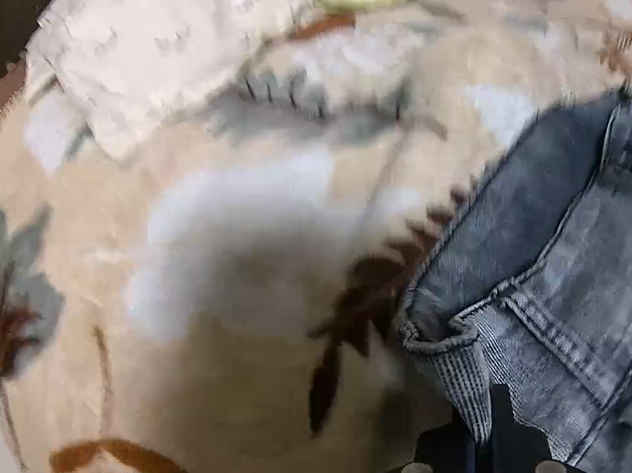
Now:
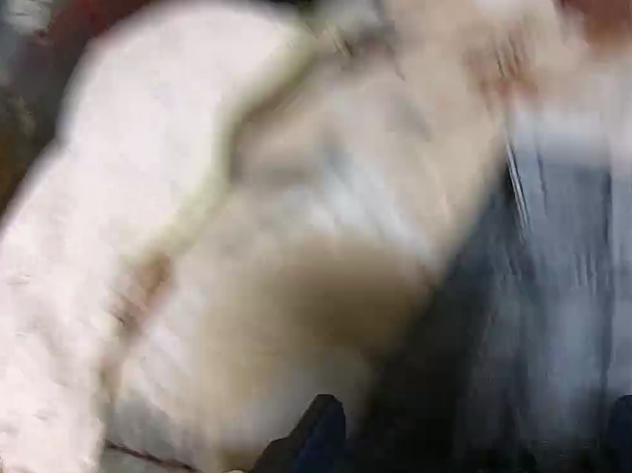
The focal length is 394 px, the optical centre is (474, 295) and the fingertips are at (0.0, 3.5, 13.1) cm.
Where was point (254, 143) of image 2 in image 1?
out of view
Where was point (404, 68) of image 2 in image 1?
[546, 6]
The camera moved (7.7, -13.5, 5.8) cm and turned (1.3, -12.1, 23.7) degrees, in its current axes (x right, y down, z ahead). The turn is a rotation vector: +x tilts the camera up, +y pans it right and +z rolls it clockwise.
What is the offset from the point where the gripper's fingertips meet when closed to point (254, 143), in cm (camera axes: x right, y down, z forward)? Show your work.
Same point in image 1: out of view, so can't triangulate
Estimated depth ≈ 24.3 cm
Right of the camera ≈ -16.3 cm
Down from the camera ≈ -11.2 cm
Offset = (right, down, depth) - fingertips = (-16.3, -11.2, 24.3) - (0.0, 3.5, 13.1) = (-16.3, -14.7, 11.2) cm
If I closed now, would that point be between the fingertips? no
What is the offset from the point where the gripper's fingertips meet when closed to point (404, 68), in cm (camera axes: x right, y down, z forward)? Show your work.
Same point in image 1: (546, 6)
Lens distortion: large, but it has little effect on this depth
Without the rotation = (546, 6) rotated by (-1.3, 12.1, -23.7) degrees = (506, -10)
Shift in x = 506 - 404 = 102 px
Pixels from centre = 506 - 474 = 32 px
Depth = (focal length · move right - pixels from centre · move ahead) / shift = (394 · 7.7 - 32 · 5.8) / 102 = (3033.8 - 185.6) / 102 = 2848.2 / 102 = 27.9 cm
Right of the camera ≈ -5.7 cm
Down from the camera ≈ -18.5 cm
Offset = (right, down, depth) - fingertips = (-5.7, -18.5, 27.9) - (0.0, 3.5, 13.1) = (-5.7, -22.0, 14.8) cm
If I closed now, would that point be between the fingertips? no
